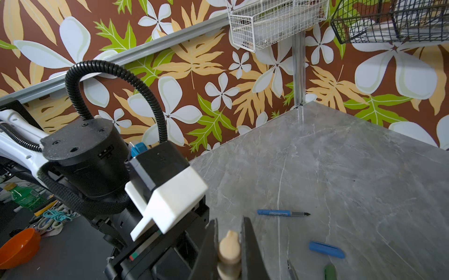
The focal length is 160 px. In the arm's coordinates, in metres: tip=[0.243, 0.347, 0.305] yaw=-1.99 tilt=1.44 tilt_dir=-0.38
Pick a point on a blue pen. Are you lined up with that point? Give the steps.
Blue pen: at (282, 213)
Going straight down, the gripper lands: below the image
Gap right in the image ≈ 0.064 m
Gap up in the image ≈ 0.169 m
Image right, in the arm's axes = (cos(yaw), sin(yaw)) = (cos(-1.99), sin(-1.99)) = (-0.407, -0.913)
Image up, in the arm's axes = (-sin(yaw), cos(yaw)) = (0.913, -0.407)
Move = gap right * image right + gap up * image up = 0.064 * (-0.407, -0.913) + 0.169 * (0.913, -0.407) = (0.128, -0.127) m
Goal = tip + move = (0.243, 0.347) + (0.128, -0.127) = (0.371, 0.220) m
Length of the move = sqrt(0.128^2 + (-0.127)^2) = 0.180 m
Lined up (within 0.02 m)? 0.180 >= 0.02, so no
